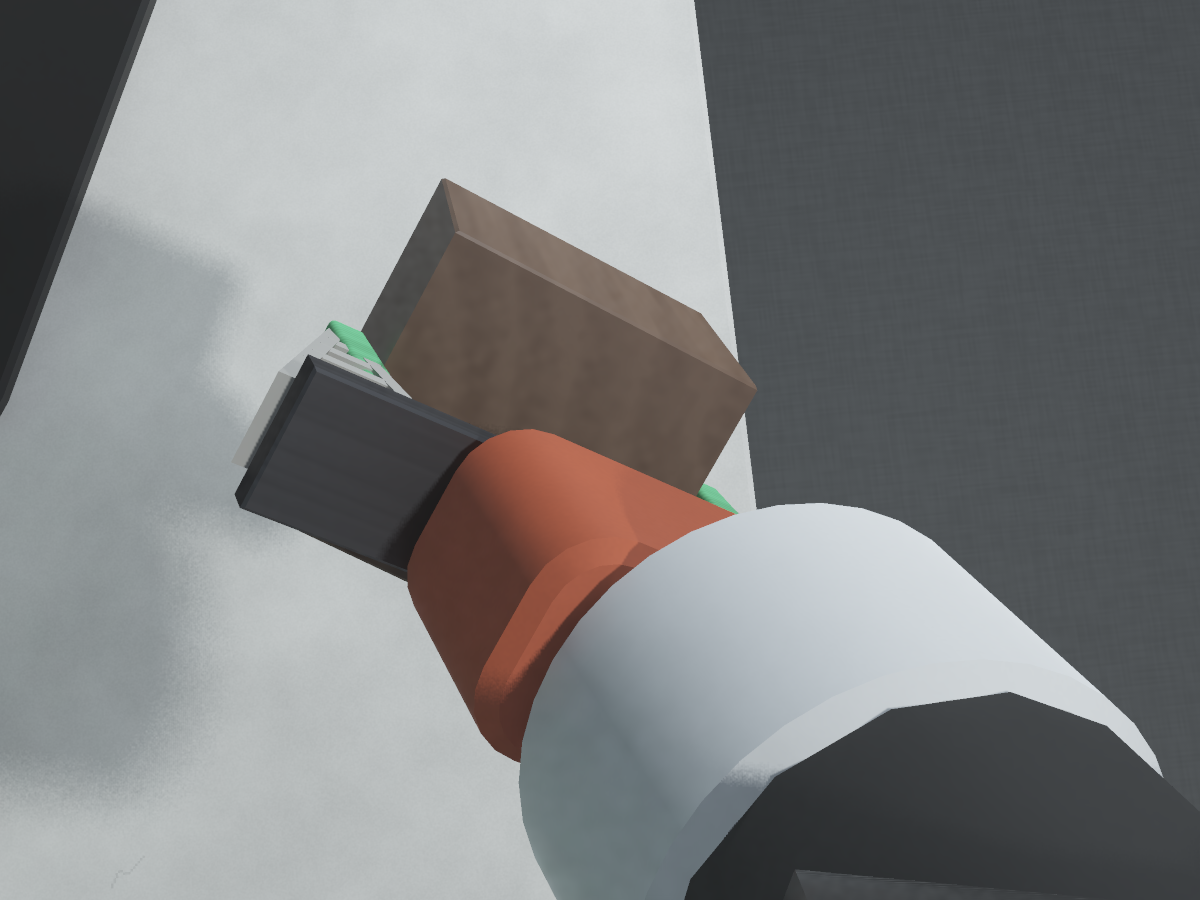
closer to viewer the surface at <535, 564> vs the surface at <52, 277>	the surface at <535, 564>
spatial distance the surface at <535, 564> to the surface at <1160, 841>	3.6 in
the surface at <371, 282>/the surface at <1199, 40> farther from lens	the surface at <1199, 40>
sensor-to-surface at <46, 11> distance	27.1 in
